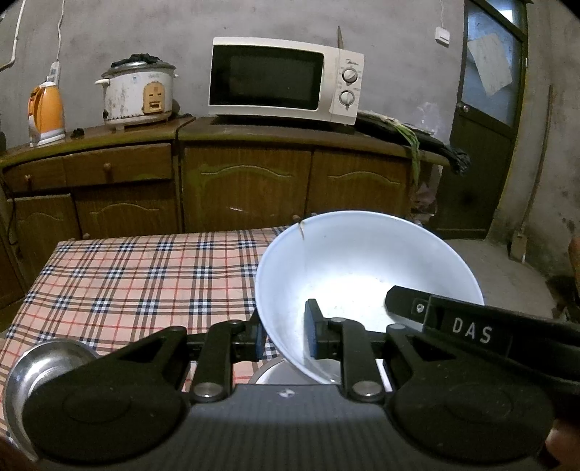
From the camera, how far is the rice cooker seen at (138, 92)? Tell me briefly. It's 67.5 cm away.
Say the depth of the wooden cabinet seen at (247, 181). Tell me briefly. Maybe 76.3 cm.
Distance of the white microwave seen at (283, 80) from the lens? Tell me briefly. Close to 69.0 cm.
